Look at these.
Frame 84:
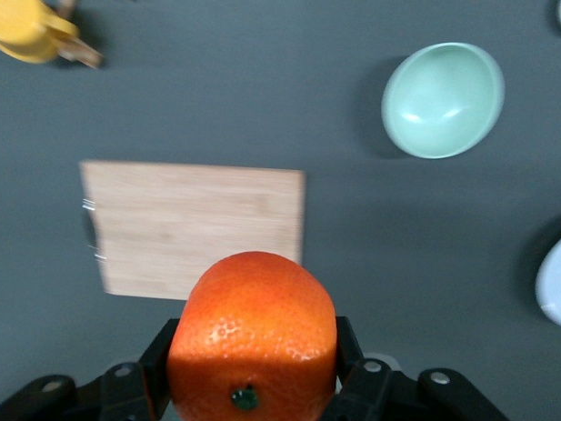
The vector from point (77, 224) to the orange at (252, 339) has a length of 0.574m.
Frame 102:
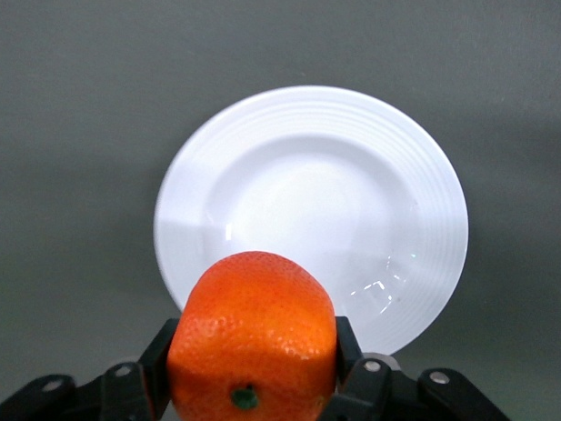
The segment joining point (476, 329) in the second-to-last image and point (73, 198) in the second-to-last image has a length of 0.710m.
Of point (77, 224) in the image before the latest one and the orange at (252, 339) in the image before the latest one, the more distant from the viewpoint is point (77, 224) in the image before the latest one.
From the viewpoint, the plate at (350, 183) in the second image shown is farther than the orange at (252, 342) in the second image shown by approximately 0.142m.
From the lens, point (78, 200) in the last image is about 0.289m away.
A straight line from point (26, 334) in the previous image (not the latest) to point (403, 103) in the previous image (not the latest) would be 0.793m long.
